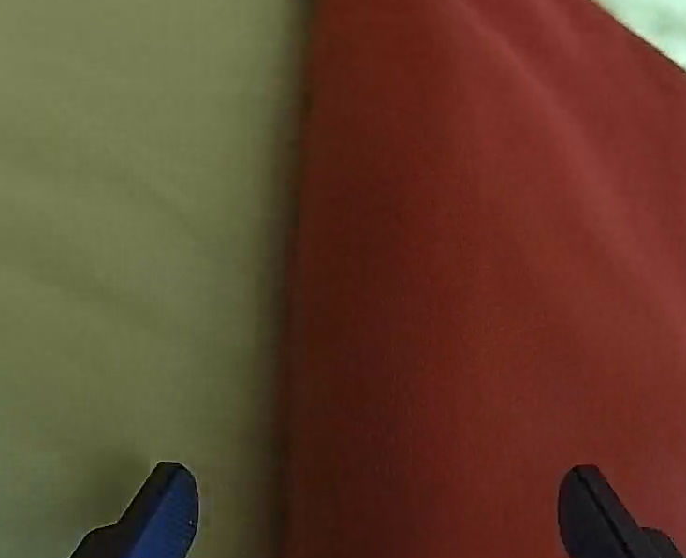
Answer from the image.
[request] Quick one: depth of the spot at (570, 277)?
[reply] approx. 15.9 centimeters
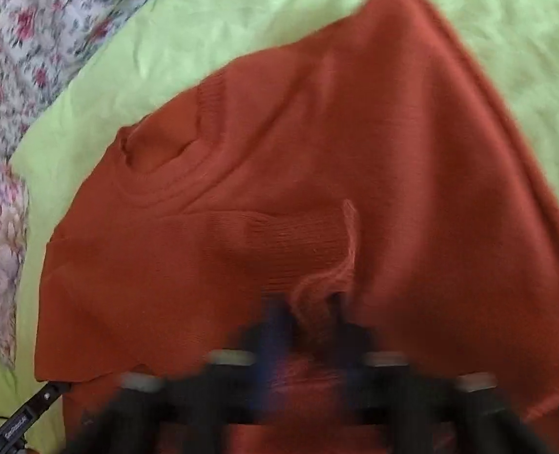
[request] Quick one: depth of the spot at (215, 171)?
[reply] approx. 18.6 centimeters
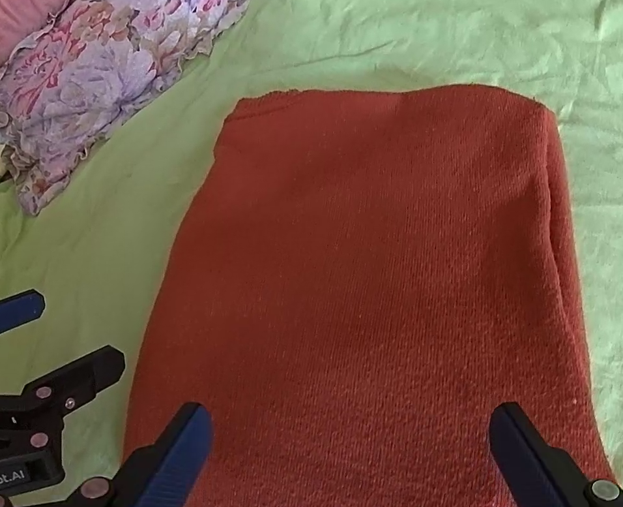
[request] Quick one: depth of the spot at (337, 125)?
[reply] approx. 25.0 centimeters
